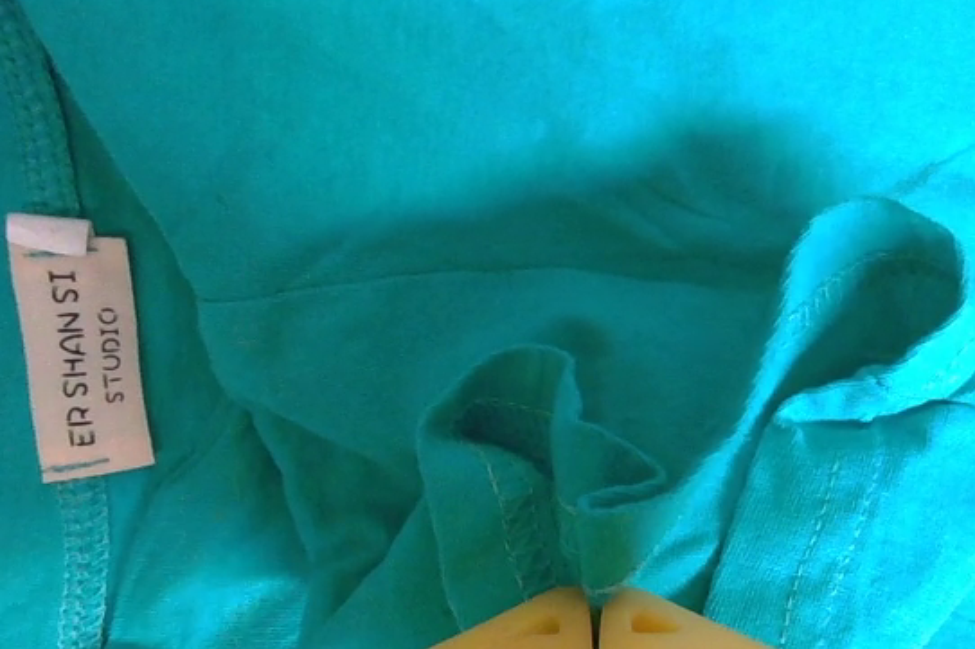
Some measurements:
**Question:** Length of the label located at 74,297?
**Answer:** 4.2 centimeters

**Question:** What distance separates the teal fabric located at 702,270 from the camera?
**Answer:** 15.6 centimeters

**Question:** How long would a straight line from the label located at 74,297 to the teal fabric located at 702,270 be?
**Answer:** 11.9 centimeters

**Question:** Need depth of the label located at 74,297 from the camera.
**Answer:** 11.5 centimeters

